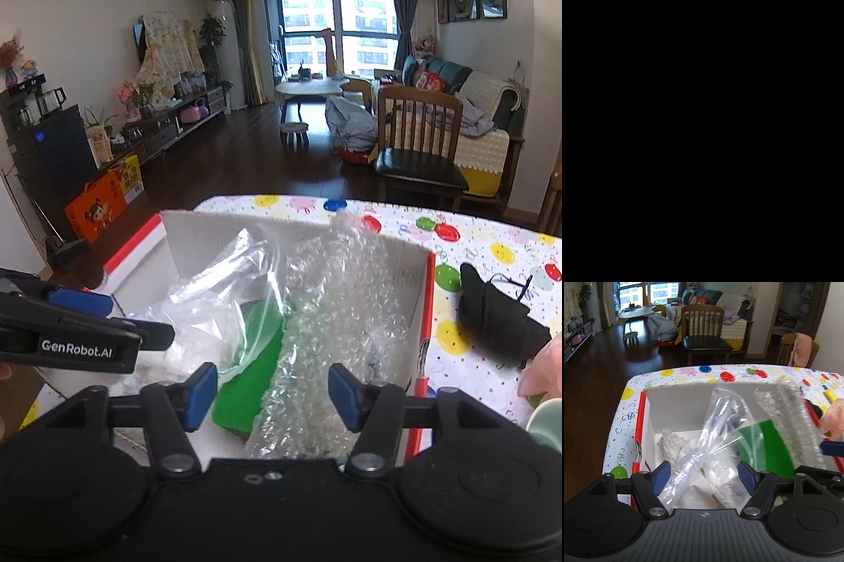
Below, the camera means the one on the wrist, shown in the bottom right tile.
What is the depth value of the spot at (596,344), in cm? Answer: 240.4 centimetres
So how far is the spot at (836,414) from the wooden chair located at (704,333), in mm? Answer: 1559 millimetres
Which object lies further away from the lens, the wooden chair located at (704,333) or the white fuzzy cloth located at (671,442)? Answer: The wooden chair
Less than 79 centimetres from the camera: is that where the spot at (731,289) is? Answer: No
